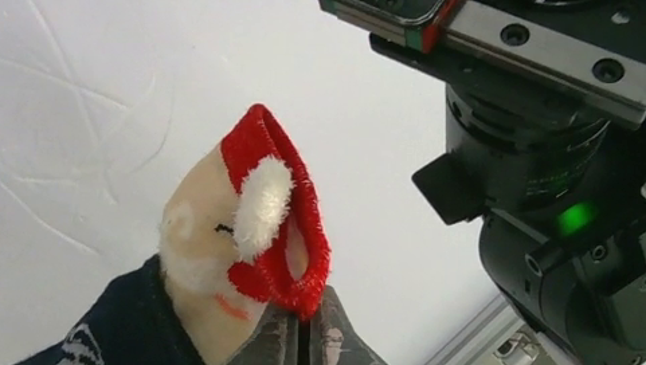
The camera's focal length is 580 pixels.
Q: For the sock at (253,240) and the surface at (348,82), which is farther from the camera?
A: surface at (348,82)
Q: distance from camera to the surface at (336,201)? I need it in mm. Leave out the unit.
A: 555
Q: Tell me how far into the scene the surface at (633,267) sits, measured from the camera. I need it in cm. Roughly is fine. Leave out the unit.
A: 21
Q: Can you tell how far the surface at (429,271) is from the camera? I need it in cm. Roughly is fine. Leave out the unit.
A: 62
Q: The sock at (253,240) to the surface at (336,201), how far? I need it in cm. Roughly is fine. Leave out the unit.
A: 43
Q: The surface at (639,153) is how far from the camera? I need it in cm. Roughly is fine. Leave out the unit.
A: 22
